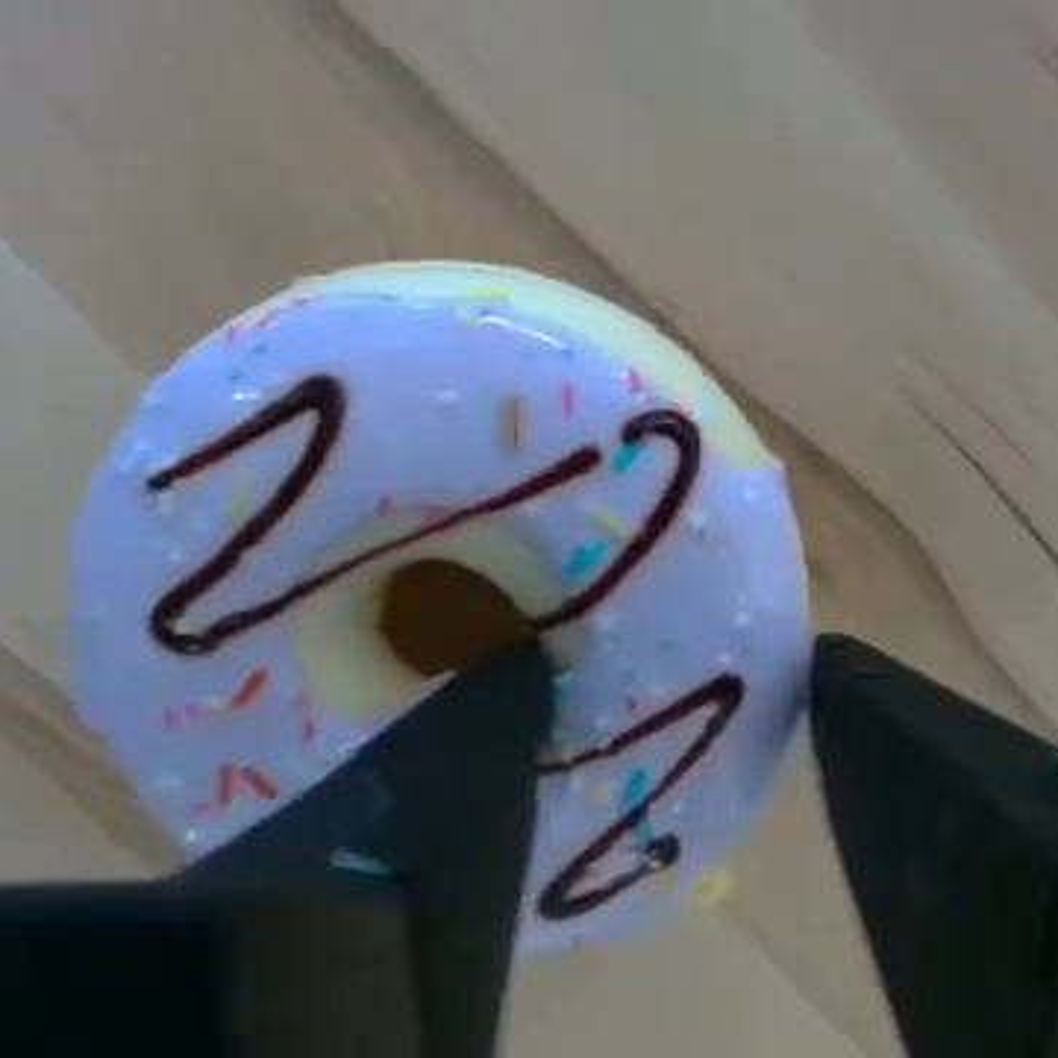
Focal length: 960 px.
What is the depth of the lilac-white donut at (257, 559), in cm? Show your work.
Physical size ≈ 7.9 cm
Edge pixels: (89, 487), (806, 694)
Apparent size = √((806 − 89)² + (694 − 487)²) = 746 px
Depth = focal length × physical size / apparent size = 960 × 7.9 / 746 = 10.2 cm
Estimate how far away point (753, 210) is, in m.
0.116
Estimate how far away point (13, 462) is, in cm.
12.6
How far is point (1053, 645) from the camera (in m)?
0.129
